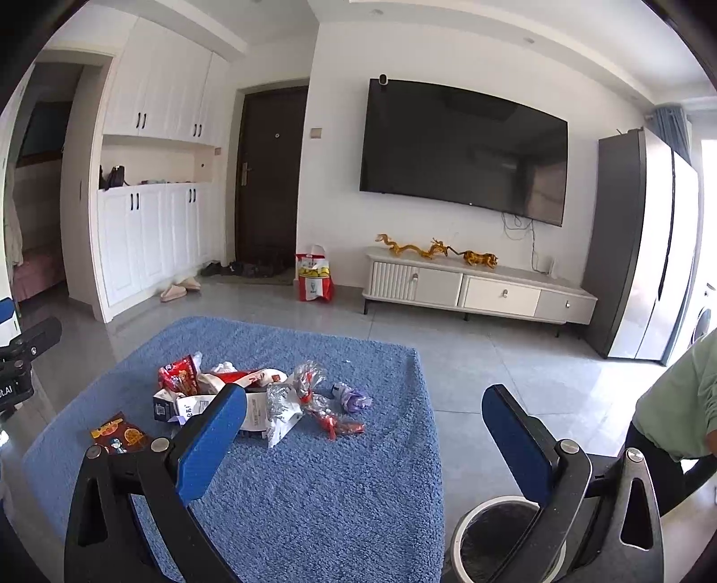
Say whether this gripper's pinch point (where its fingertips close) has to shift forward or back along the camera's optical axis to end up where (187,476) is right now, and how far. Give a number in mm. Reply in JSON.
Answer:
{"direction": "back", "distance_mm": 71}

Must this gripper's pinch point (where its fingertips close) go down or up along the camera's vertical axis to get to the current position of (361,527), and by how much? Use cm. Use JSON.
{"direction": "down", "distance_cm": 19.0}

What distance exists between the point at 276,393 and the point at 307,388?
0.041 meters

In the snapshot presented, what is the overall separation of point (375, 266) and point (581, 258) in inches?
68.07

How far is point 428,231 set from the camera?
187.8cm

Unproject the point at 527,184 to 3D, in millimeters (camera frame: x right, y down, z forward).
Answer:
(1174, -874, 1598)

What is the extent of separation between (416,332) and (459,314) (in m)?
0.486

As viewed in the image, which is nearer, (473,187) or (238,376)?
(238,376)

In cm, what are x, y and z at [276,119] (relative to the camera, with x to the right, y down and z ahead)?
(-89.7, -190.1, 224.9)

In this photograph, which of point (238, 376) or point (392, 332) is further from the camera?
point (392, 332)

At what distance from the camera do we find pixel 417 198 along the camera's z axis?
1807 millimetres

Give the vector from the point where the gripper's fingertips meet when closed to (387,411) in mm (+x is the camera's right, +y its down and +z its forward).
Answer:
(33, 120, 262)

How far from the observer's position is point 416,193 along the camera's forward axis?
5.775 ft

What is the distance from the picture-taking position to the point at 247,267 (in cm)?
250.8

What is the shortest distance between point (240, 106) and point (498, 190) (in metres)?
2.662

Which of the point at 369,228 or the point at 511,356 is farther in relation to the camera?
the point at 369,228

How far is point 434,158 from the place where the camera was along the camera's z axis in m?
1.651

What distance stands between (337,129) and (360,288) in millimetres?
1232

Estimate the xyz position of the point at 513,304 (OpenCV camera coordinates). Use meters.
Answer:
(1.012, -0.010, 1.690)

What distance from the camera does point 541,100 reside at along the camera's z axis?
52.63 inches

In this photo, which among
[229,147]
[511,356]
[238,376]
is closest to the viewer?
[238,376]

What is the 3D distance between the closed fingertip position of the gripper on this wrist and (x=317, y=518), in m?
0.212

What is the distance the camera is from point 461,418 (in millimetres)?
985

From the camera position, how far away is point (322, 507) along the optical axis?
0.236 metres

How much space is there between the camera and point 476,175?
1.652 metres

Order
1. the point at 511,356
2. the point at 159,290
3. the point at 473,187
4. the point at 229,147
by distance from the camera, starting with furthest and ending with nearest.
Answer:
1. the point at 229,147
2. the point at 159,290
3. the point at 473,187
4. the point at 511,356

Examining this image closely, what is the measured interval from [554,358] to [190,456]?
1.893 m
